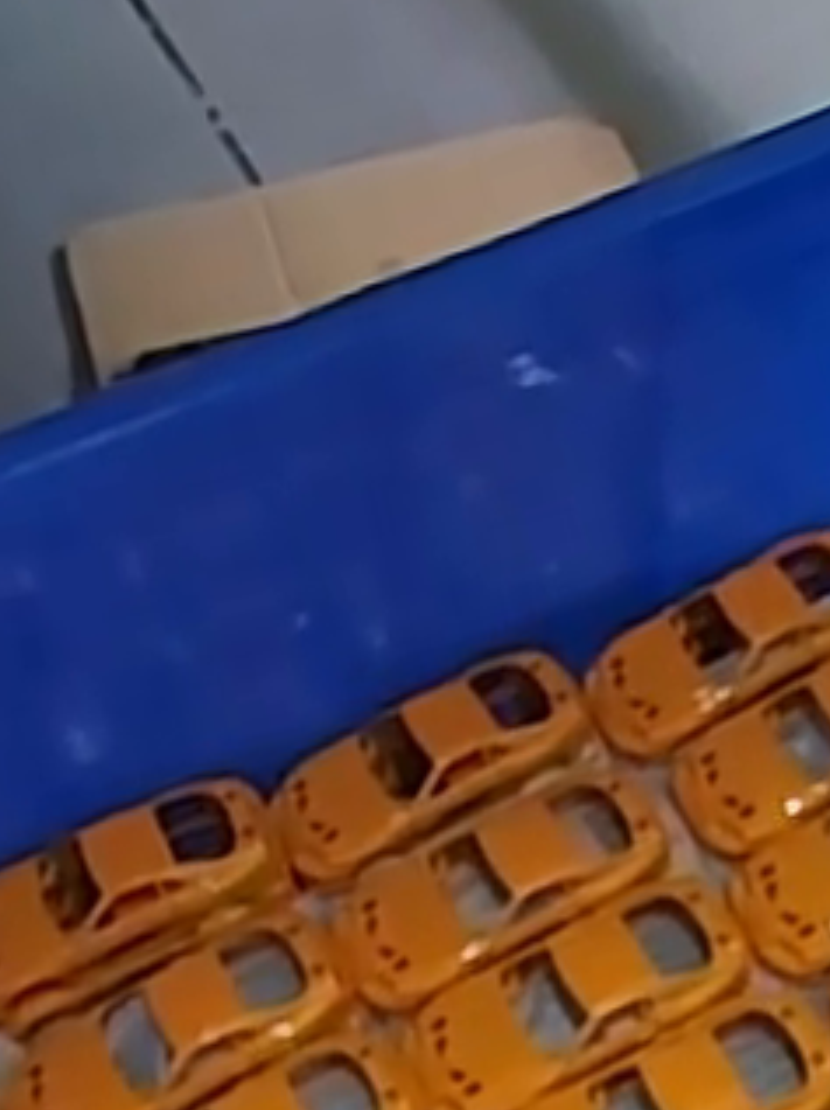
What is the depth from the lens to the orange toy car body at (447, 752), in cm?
85.3
